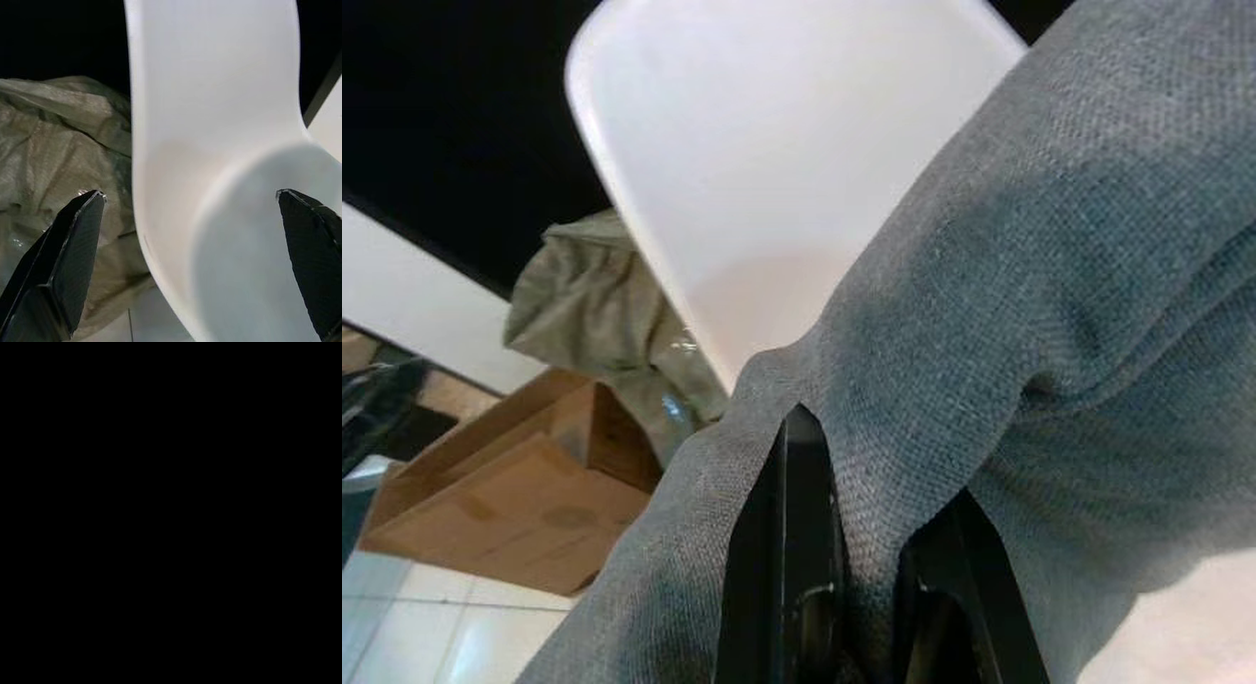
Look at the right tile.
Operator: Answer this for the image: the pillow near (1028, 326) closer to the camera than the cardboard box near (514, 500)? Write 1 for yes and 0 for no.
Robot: 1
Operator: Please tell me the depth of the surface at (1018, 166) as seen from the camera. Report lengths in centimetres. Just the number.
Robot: 7
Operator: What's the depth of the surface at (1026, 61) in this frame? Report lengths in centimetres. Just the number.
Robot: 9
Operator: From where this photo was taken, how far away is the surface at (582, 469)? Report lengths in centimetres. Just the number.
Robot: 82
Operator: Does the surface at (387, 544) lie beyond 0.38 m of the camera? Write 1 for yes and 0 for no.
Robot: 1
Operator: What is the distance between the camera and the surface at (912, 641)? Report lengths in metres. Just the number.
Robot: 0.07
